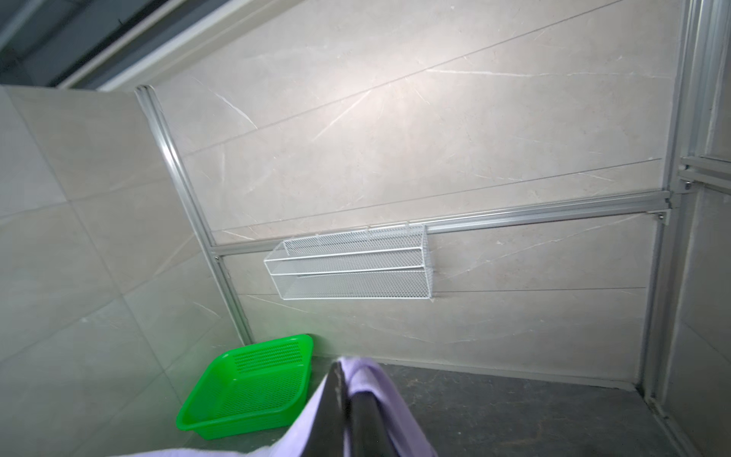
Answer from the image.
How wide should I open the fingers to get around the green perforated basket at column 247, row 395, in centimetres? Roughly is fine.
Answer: 27 cm, roughly.
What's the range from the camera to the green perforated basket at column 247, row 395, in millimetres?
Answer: 821 mm or so.
